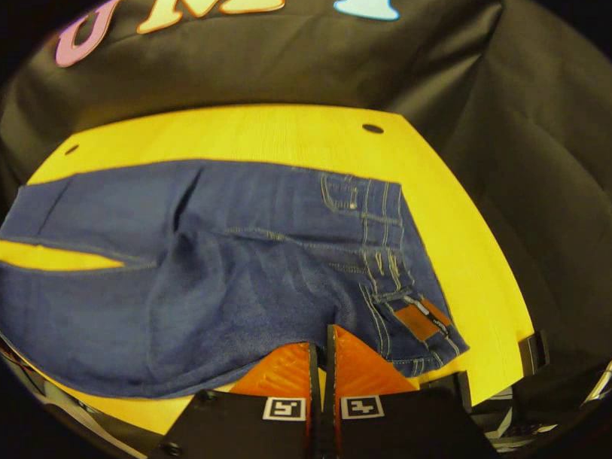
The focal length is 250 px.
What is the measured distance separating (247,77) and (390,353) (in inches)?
27.21

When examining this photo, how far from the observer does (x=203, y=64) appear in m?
0.42

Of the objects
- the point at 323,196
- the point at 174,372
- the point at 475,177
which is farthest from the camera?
the point at 475,177

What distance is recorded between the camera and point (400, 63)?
0.51 metres

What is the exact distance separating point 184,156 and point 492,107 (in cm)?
94.4

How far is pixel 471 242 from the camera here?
334 mm

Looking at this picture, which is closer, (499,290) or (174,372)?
(174,372)

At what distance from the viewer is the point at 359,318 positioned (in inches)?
8.44

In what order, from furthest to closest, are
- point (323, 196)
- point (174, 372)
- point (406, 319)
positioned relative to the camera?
point (323, 196)
point (406, 319)
point (174, 372)

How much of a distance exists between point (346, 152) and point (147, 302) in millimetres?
459

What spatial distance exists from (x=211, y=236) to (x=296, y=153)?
273 millimetres

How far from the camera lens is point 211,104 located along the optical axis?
1.788 ft

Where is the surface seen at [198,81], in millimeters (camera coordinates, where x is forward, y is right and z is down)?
(465, -284, -428)

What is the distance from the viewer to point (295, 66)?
1.618 ft

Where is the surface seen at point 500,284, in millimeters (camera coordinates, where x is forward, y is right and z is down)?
(278, 301, 98)

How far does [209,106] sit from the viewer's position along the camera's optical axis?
21.53 inches

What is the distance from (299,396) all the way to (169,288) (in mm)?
203

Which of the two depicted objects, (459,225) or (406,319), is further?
(459,225)

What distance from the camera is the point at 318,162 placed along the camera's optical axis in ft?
1.46

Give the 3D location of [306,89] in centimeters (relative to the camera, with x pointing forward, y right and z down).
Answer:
(56.1, -0.5, -43.5)

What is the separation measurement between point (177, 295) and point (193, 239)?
79 millimetres

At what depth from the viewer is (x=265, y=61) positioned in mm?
463

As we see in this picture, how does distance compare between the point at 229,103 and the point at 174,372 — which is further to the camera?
the point at 229,103
